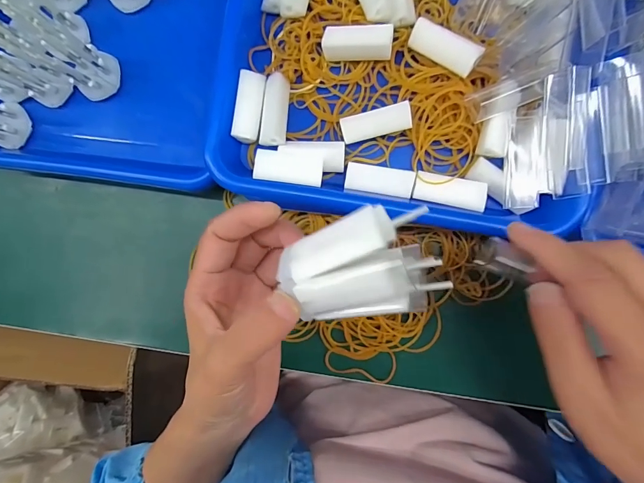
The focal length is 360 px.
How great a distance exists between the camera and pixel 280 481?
205 millimetres

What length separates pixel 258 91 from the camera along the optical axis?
0.824ft

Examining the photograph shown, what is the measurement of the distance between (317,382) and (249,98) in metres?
0.326

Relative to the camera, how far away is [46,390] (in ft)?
1.916

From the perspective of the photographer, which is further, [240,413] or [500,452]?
[500,452]

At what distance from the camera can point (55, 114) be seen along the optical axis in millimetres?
311

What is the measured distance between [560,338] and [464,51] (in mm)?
176

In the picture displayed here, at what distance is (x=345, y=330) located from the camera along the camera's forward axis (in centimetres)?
28.3

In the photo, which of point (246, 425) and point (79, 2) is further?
point (79, 2)

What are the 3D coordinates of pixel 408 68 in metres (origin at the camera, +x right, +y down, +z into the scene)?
(0.058, -0.117, 0.253)

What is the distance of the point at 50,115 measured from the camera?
0.311 meters

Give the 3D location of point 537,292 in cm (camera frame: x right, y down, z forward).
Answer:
(11.2, 2.7, 19.6)

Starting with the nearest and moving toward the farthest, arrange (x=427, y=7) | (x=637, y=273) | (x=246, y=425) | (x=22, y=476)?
(x=637, y=273) → (x=246, y=425) → (x=427, y=7) → (x=22, y=476)

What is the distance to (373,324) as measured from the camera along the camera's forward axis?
281mm

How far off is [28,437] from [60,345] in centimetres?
14.5

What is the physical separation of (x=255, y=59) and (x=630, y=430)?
0.299 metres

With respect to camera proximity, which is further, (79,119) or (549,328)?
(79,119)

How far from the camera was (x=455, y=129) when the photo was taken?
0.814 feet

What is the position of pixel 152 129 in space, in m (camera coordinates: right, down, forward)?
(-0.153, -0.100, 0.323)

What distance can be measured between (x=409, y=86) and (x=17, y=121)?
0.325 meters

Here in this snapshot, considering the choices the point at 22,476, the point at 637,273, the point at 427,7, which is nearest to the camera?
the point at 637,273

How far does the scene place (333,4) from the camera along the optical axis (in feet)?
0.862

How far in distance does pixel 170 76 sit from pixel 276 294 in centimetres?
25.7
